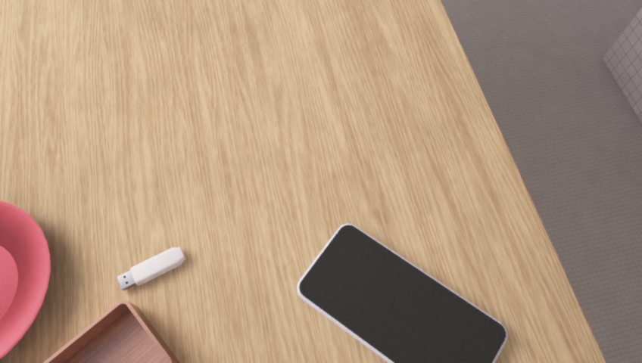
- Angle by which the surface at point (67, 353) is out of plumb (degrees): 1
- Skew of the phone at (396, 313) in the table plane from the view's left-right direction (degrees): 36
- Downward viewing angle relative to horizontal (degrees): 65
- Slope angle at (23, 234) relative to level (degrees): 23
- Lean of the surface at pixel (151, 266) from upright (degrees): 90
